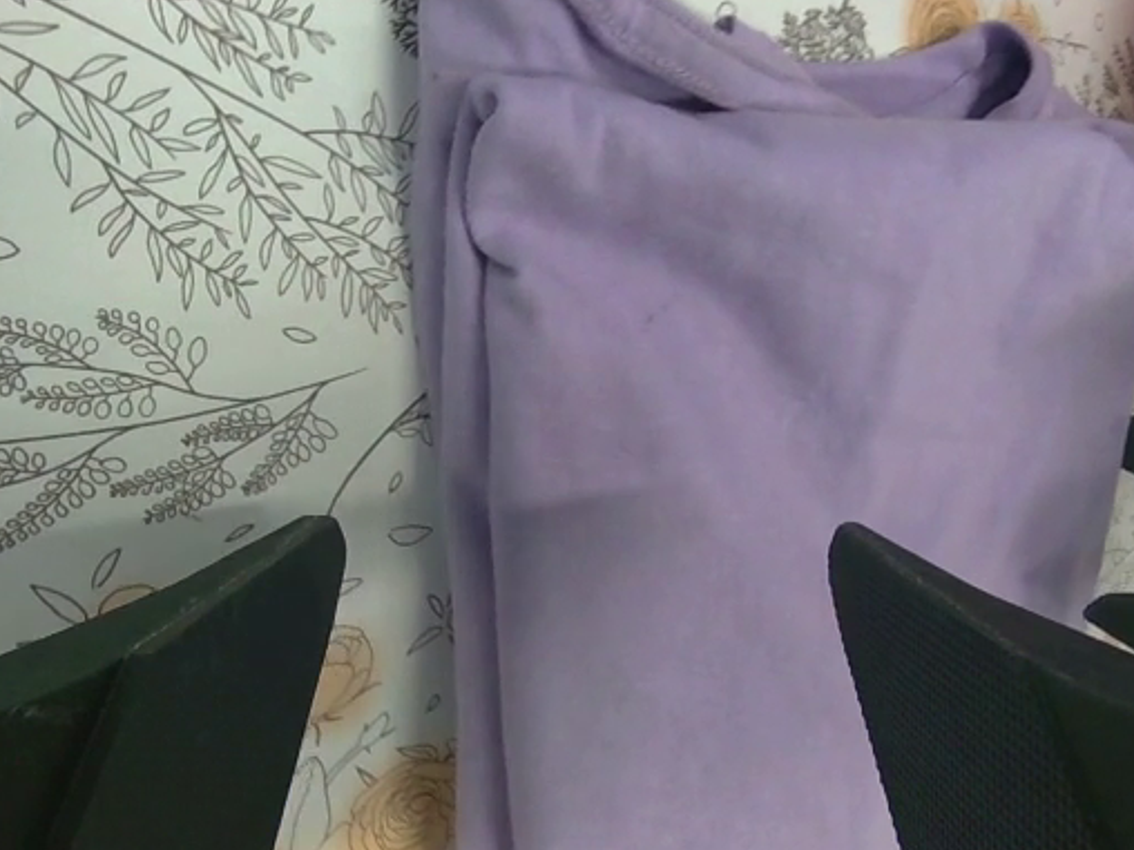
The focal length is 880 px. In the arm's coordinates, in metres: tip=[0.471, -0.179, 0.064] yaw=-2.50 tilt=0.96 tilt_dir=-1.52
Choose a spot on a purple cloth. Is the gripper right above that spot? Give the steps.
Purple cloth: pixel (751, 297)
Going straight down, the gripper lands at: (518, 520)
Error right in the picture ≈ 0.052 m
Error up in the picture ≈ 0.042 m
Picture right, in the arm's axes = (cos(yaw), sin(yaw)) = (cos(-2.50), sin(-2.50)) = (-0.801, -0.598)
Picture up, in the arm's axes = (-sin(yaw), cos(yaw)) = (0.598, -0.801)
Move = error right × picture right + error up × picture up = 0.052 × (-0.801, -0.598) + 0.042 × (0.598, -0.801) = (-0.017, -0.065) m
Goal = tip + move = (0.471, -0.179) + (-0.017, -0.065) = (0.454, -0.244) m
Distance to move = √((-0.017)² + (-0.065)²) = 0.067 m
Lined up (within 0.02 m)? 0.067 ≥ 0.02, so no
